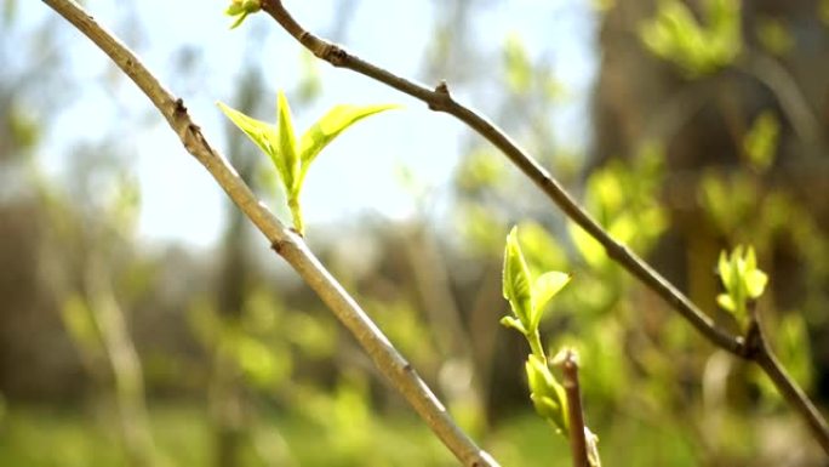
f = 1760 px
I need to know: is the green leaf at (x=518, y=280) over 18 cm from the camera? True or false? True.
